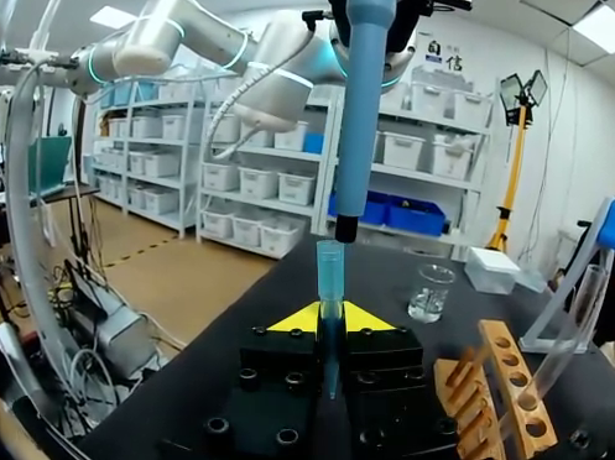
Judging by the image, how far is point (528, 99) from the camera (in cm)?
109.9

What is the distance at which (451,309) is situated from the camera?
1.360ft

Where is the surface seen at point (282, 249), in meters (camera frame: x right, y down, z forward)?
(-0.200, 0.155, 2.105)

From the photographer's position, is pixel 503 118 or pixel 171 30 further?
pixel 503 118

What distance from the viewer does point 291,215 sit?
2415mm

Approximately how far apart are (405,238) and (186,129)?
219.8cm

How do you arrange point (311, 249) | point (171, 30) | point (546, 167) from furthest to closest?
point (546, 167) > point (311, 249) > point (171, 30)

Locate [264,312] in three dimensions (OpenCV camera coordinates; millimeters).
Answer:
(-67, 124, 378)

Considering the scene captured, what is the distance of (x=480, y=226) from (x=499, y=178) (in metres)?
0.49

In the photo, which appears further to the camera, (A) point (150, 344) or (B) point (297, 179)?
(B) point (297, 179)

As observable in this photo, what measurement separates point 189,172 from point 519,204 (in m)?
3.27

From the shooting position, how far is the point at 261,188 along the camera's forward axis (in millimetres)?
2070

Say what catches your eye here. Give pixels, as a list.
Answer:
- pipette [359, 106]

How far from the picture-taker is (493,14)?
1.28m

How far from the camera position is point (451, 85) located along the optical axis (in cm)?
181.7

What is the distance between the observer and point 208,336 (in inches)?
12.00

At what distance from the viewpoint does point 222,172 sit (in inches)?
84.18

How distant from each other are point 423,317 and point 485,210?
2171 mm
